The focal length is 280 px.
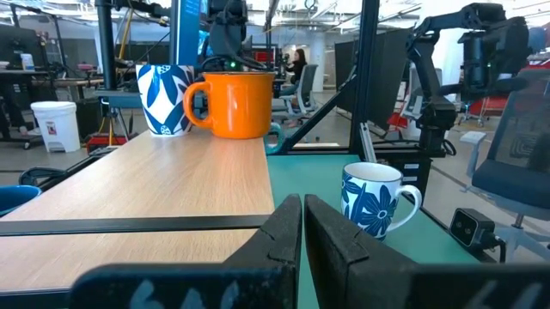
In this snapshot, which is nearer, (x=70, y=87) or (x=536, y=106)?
(x=536, y=106)

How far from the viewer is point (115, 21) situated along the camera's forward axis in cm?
117.1

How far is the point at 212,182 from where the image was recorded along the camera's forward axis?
0.260 meters

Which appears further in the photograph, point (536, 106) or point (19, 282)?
point (536, 106)

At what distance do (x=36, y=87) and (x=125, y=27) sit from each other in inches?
137.30

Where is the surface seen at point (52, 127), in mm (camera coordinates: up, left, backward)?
(358, 2705, -3314)

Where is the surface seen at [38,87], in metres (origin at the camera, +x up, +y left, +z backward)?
(0.905, 3.087, -3.551)

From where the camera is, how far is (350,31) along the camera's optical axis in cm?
418.1

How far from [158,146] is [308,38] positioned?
4.258m

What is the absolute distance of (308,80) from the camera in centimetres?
316.7

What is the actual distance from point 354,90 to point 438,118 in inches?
8.81

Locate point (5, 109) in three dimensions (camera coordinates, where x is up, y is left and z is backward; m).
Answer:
(0.611, 3.475, -3.524)

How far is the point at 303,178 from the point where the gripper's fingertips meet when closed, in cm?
55.0

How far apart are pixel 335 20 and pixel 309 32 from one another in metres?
0.406

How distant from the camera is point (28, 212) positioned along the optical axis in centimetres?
20.1

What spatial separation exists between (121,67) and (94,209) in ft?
4.011

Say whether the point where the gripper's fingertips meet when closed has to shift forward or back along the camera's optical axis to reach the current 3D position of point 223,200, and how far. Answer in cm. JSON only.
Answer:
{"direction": "forward", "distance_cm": 11.4}

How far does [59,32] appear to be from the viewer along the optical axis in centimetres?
419.7

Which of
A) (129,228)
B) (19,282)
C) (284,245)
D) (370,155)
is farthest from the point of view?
(370,155)

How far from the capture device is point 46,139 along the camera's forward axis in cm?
336.0

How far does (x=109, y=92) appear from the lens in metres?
1.150

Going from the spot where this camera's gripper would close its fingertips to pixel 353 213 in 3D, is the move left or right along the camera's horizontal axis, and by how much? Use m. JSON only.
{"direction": "right", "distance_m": 0.099}

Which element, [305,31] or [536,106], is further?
[305,31]

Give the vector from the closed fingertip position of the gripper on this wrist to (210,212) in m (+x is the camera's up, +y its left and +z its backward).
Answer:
(-0.022, 0.060, -0.096)

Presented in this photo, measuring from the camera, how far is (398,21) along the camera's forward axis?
4.023 meters

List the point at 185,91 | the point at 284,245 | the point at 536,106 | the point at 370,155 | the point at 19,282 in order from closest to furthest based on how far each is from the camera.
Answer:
the point at 284,245 < the point at 19,282 < the point at 185,91 < the point at 370,155 < the point at 536,106

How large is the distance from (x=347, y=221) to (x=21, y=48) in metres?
4.909
